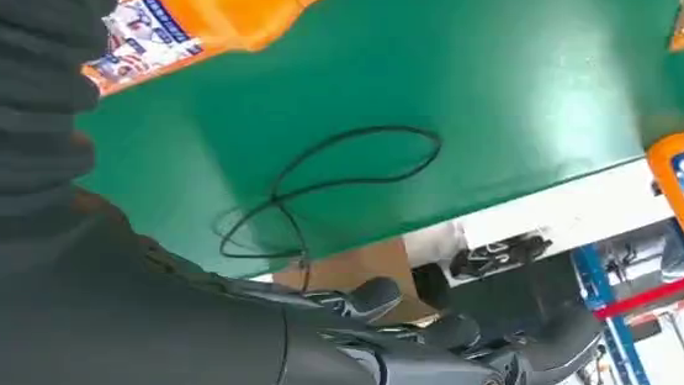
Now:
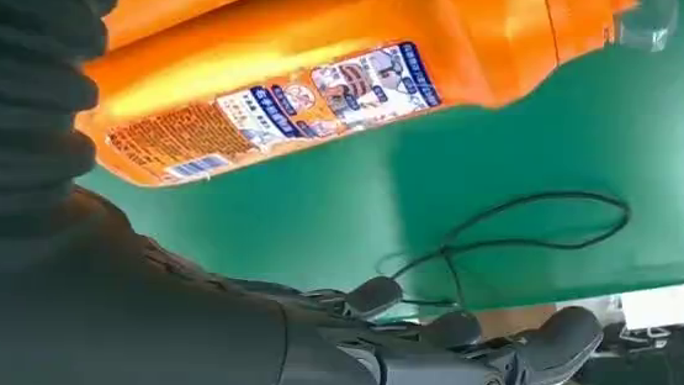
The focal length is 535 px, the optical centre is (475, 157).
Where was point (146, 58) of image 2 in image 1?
out of view
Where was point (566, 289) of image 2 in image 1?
[409, 221]
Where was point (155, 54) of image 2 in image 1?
out of view
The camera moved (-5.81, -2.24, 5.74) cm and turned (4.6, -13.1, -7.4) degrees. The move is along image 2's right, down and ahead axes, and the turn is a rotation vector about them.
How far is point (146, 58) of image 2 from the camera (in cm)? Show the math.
Match in image 1: out of view, so can't triangulate
Estimated depth ≈ 24.6 cm
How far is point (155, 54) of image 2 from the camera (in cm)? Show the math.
Match in image 1: out of view, so can't triangulate
Estimated depth ≈ 24.6 cm
